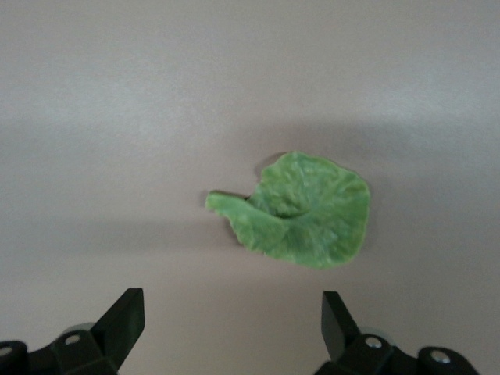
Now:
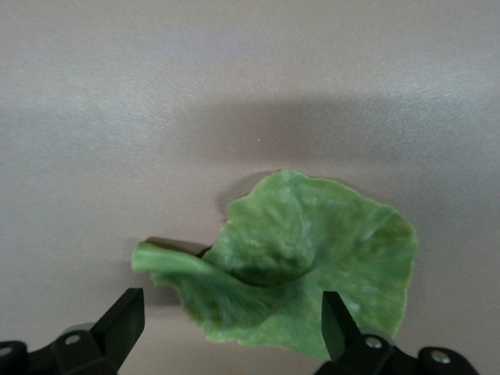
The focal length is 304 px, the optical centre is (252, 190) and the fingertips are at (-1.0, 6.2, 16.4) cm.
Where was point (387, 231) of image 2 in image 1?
[352, 188]
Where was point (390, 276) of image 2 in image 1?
[355, 217]
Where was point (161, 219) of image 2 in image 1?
[221, 179]
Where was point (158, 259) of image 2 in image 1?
[221, 201]
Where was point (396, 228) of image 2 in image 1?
[357, 186]
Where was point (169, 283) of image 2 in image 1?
[225, 215]
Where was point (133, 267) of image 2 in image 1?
[206, 205]
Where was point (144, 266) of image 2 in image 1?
[212, 204]
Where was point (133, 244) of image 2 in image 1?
[205, 193]
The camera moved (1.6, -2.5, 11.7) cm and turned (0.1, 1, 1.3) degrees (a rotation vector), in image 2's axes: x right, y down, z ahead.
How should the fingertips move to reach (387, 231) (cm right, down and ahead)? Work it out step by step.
In image 1: (352, 188)
Lens distortion: small
Corrected for the turn = (352, 188) rotated by (-0.1, -1, -1.3) degrees = (346, 186)
Parallax in y = 186 − 231 = -45 px
Pixels from centre = 186 − 190 = -4 px
Depth = (focal length × move down − pixels from centre × move ahead) ÷ parallax = (304 × (-2.5) − (-4) × 11.7) ÷ (-45) = (-760 − (-46.8)) ÷ (-45) = -713.2 ÷ (-45) = 15.8 cm
Right of the camera = (x − centre x) × depth ÷ focal length = (387 − 252) × 15.8 ÷ 304 = 7.0 cm
Down from the camera = (y − centre y) × depth ÷ focal length = (231 − 190) × 15.8 ÷ 304 = 2.1 cm
Offset = (right, down, depth) − fingertips = (7.0, 2.1, 15.8) − (-1.0, 6.2, 16.4) = (8.0, -4.1, -0.6) cm
Is that point where the fingertips would close? no
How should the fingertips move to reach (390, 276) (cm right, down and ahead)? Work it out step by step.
In image 1: (355, 217)
Lens distortion: small
Corrected for the turn = (355, 217) rotated by (-0.1, -1, -1.3) degrees = (350, 215)
Parallax in y = 215 − 276 = -61 px
Pixels from centre = 215 − 190 = 25 px
Depth = (focal length × move down − pixels from centre × move ahead) ÷ parallax = (304 × (-2.5) − 25 × 11.7) ÷ (-61) = (-760 − 292.5) ÷ (-61) = -1052.5 ÷ (-61) = 17.3 cm
Right of the camera = (x − centre x) × depth ÷ focal length = (390 − 252) × 17.3 ÷ 304 = 7.9 cm
Down from the camera = (y − centre y) × depth ÷ focal length = (276 − 190) × 17.3 ÷ 304 = 4.9 cm
Offset = (right, down, depth) − fingertips = (7.9, 4.9, 17.3) − (-1.0, 6.2, 16.4) = (8.9, -1.3, 0.9) cm
Is that point where the fingertips would close? no
